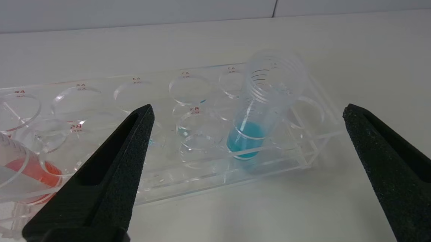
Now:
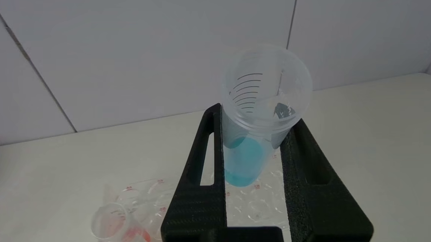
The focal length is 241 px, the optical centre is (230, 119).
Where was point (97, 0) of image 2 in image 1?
out of view
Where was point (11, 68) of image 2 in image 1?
out of view
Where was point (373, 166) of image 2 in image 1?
[391, 100]
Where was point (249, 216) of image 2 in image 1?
[226, 153]
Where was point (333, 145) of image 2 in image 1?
[340, 74]
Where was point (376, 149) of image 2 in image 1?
[393, 82]
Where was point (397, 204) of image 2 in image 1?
[423, 146]
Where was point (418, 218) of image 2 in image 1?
out of view
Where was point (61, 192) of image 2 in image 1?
out of view
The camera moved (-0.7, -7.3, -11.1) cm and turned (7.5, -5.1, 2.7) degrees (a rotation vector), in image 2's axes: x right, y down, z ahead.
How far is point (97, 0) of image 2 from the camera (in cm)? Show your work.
Match in image 1: out of view, so can't triangulate
Depth by eye ≈ 30.3 cm
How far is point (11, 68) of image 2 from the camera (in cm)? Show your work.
Match in image 1: out of view, so can't triangulate
Depth by eye ≈ 33.0 cm
